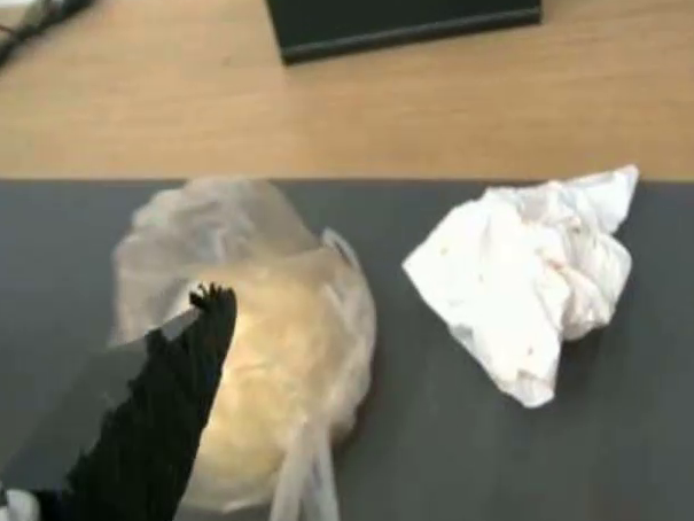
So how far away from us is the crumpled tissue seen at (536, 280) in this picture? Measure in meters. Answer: The crumpled tissue seen at (536, 280) sits about 0.205 m away.
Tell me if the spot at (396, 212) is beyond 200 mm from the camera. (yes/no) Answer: yes
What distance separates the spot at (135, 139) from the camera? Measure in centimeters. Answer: Roughly 42.6 cm.
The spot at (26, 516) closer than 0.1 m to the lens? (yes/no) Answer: yes
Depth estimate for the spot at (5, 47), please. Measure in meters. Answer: Close to 0.619 m.
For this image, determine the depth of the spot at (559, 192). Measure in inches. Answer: It's about 9.6 in away.
